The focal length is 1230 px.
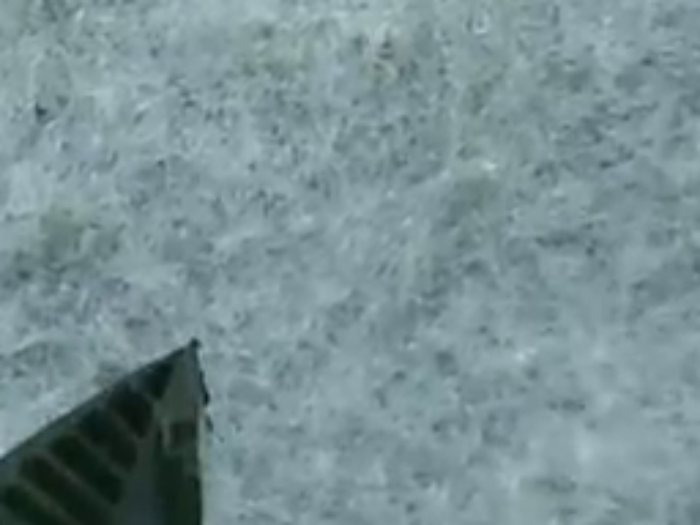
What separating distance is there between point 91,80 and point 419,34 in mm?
40

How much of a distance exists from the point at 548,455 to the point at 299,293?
34 millimetres

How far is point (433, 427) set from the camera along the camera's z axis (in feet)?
0.478

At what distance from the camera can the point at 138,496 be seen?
0.376 ft

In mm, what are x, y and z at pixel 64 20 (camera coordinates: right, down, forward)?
(-35, -30, 148)

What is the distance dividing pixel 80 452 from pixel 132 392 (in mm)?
11

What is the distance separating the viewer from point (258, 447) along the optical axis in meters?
0.148

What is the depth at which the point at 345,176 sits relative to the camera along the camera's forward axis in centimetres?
14.5

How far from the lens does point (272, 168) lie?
146 millimetres

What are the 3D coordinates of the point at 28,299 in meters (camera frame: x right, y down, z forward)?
(-0.040, 0.005, 0.151)

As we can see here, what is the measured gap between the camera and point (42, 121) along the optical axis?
149mm

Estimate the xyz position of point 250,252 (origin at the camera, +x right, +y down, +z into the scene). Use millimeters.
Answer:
(-12, -1, 147)

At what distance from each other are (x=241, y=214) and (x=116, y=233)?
0.052 ft

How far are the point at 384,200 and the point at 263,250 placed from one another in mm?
16

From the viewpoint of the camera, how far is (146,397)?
0.126 m

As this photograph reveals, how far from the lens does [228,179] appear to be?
0.147 meters

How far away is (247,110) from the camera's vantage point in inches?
5.75

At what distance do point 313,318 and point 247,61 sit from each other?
32 millimetres
